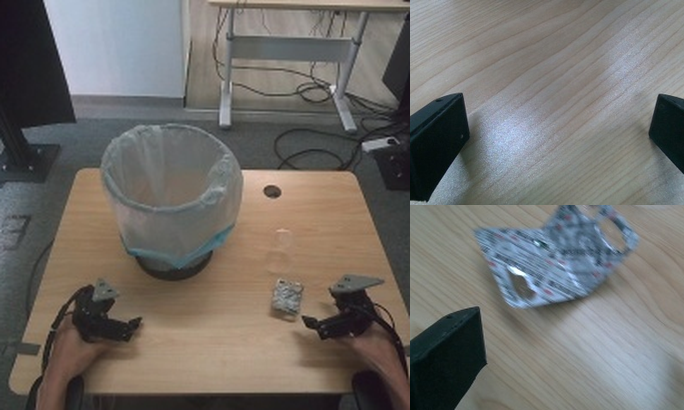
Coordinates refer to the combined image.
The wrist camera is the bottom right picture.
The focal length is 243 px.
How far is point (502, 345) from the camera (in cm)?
12.7
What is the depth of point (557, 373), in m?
0.120
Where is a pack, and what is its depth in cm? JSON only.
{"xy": [560, 255], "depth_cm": 14.6}
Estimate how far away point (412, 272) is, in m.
0.151
